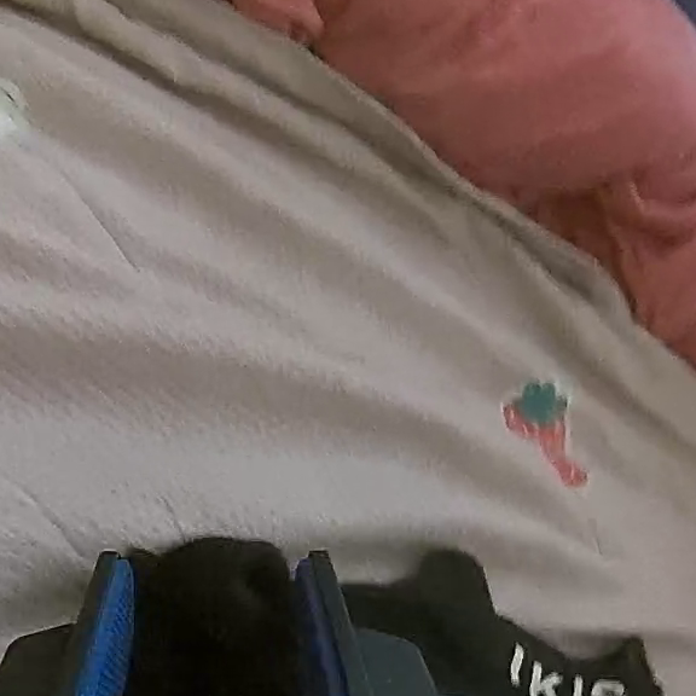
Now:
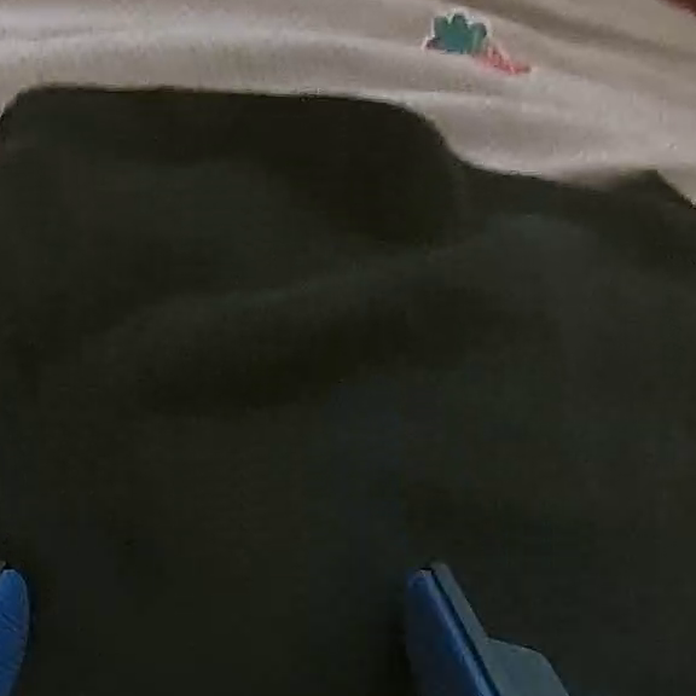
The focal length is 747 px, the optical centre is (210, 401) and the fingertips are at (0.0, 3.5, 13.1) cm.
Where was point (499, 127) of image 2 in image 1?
[540, 563]
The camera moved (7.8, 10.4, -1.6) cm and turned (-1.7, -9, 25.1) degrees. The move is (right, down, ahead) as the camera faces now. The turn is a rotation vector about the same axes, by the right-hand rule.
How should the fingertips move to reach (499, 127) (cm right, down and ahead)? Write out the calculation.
Match in image 1: (540, 563)
Lens distortion: too large to triangulate
Depth by eye ≈ 28.8 cm
Right of the camera ≈ 12.4 cm
Down from the camera ≈ -11.7 cm
From the fingertips = (right, down, depth) - fingertips = (12.4, -11.7, 28.8) - (0.0, 3.5, 13.1) = (12.4, -15.2, 15.7) cm
If I closed now, would that point be between the fingertips? no
